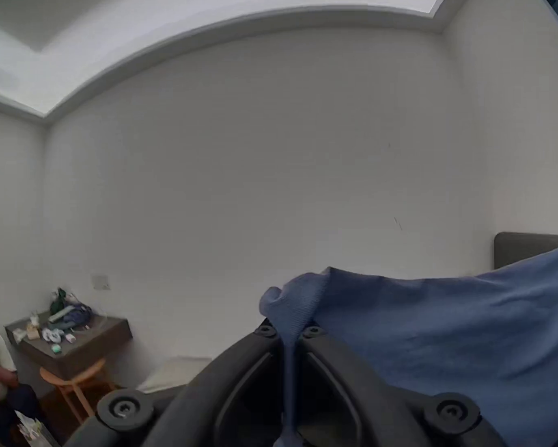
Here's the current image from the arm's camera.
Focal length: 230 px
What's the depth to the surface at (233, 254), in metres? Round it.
Maybe 1.12 metres.

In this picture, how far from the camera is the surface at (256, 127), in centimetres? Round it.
The camera is 110 centimetres from the surface at (256, 127).

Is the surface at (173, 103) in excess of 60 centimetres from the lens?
Yes.

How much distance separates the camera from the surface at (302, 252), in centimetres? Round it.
It's 108 centimetres away.

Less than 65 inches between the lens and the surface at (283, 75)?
Yes.

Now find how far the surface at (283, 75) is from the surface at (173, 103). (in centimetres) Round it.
Roughly 65 centimetres in a straight line.

